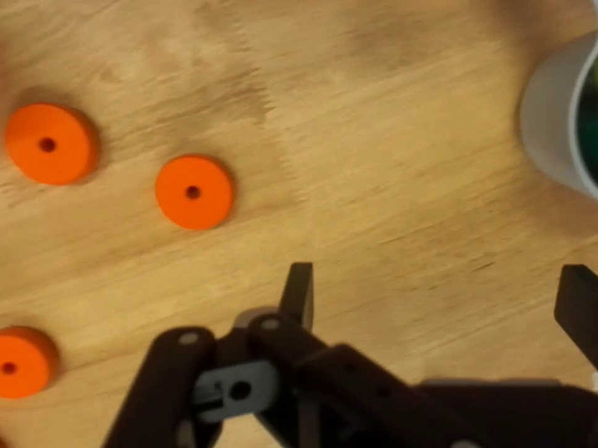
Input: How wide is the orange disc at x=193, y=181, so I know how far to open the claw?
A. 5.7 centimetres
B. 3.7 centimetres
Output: B.
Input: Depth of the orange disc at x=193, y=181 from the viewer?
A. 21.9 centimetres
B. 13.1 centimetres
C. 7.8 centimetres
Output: A.
